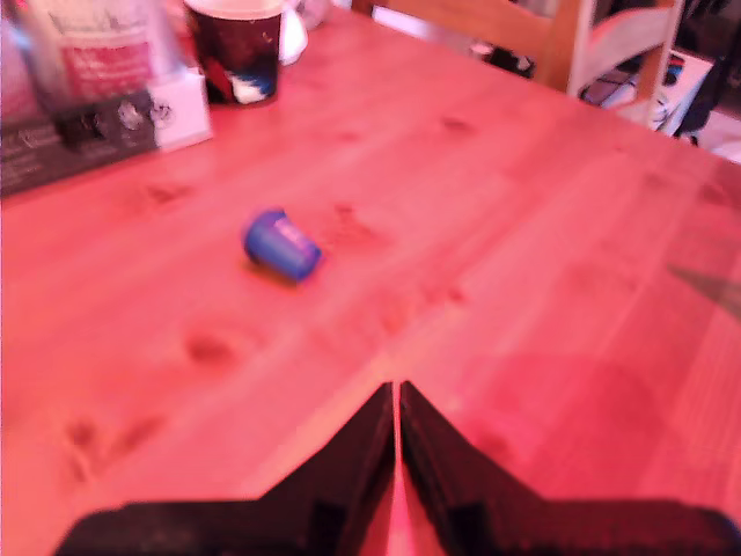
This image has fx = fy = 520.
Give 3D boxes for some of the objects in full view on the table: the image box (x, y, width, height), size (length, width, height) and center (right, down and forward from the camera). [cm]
- blue plastic cup: [243, 210, 79, 71], [4.2, 2.5, 3.2], [-5.3, -1.3, 31.3] cm

